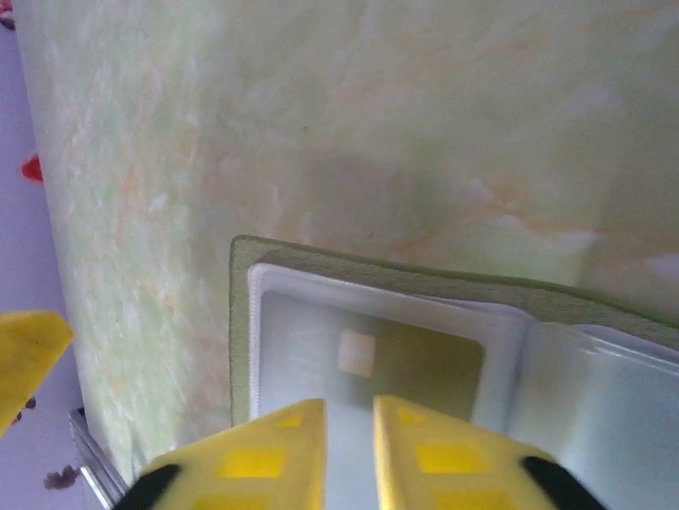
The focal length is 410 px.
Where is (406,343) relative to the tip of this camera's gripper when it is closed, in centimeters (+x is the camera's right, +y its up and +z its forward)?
(1.5, 1.3, 1.6)

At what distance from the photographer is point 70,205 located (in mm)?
374

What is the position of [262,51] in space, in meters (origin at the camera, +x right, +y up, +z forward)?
(-0.029, 0.073, 0.148)

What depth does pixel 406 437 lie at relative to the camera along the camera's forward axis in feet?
0.234

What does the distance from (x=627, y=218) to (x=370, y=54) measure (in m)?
0.077

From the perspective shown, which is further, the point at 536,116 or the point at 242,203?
the point at 242,203

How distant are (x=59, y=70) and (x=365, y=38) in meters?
0.328

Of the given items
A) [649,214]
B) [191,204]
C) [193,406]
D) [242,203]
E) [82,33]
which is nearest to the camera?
[649,214]

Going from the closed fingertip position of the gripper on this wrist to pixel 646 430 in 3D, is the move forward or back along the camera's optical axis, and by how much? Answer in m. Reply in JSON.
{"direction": "back", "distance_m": 0.017}

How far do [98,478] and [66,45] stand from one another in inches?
18.21

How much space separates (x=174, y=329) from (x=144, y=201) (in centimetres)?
7.9

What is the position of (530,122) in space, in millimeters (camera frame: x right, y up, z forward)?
(41, 29, 89)

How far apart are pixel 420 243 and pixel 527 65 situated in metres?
0.049

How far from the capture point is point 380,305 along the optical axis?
0.114 m

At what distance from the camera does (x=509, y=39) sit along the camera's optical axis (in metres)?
0.089

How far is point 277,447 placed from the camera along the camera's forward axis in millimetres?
71

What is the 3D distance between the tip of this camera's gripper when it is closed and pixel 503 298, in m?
0.044

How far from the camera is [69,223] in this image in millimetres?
388

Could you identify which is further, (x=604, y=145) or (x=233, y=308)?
(x=233, y=308)

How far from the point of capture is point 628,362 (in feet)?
0.250

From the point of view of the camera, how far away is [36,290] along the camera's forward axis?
1.675 feet

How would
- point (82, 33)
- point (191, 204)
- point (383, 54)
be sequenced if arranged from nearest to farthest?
point (383, 54) → point (191, 204) → point (82, 33)

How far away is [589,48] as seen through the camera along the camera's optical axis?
0.259 ft

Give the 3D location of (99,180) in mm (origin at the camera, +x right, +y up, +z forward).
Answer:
(-180, 56, 302)

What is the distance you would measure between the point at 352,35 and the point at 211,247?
11.8 cm

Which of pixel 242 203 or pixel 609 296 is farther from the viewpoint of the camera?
pixel 242 203

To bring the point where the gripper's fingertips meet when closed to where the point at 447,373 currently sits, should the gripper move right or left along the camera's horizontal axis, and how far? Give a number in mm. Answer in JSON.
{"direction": "right", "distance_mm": 24}
